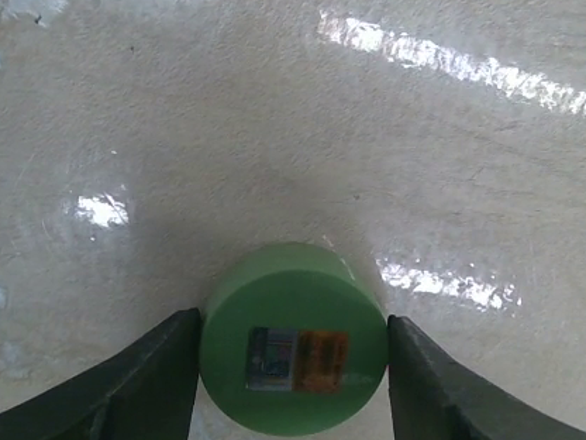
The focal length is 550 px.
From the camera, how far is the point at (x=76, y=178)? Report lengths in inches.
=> about 5.5 in
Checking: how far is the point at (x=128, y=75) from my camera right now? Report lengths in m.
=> about 0.134 m
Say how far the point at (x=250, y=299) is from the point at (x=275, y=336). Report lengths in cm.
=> about 1.1 cm
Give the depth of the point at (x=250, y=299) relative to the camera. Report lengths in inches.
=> about 5.2 in
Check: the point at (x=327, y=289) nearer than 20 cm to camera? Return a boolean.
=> true
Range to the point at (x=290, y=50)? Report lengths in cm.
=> about 13.5 cm
